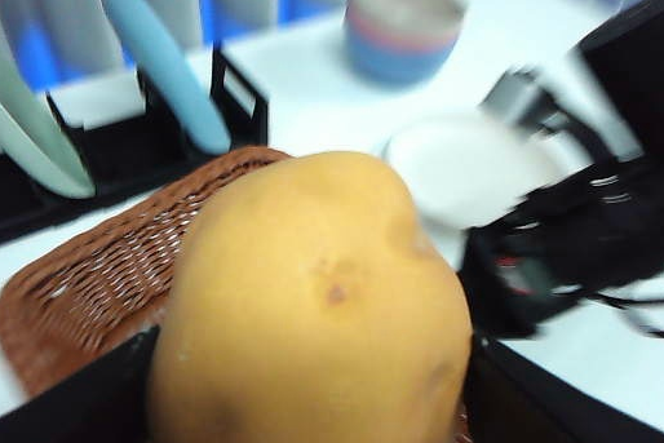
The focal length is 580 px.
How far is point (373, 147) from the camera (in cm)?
72.0
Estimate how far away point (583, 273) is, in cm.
30.3
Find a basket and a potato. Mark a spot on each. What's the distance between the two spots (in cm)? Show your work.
Basket: pixel (70, 306), depth ≈ 41.0 cm
Potato: pixel (308, 373), depth ≈ 9.1 cm
Offset across the image ≈ 16.9 cm
Depth offset = 41.0 − 9.1 = 31.9 cm
Total distance = √(offset across the image² + depth offset²) = √(16.9² + 31.9²) = 36.1 cm
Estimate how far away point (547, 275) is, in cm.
30.8
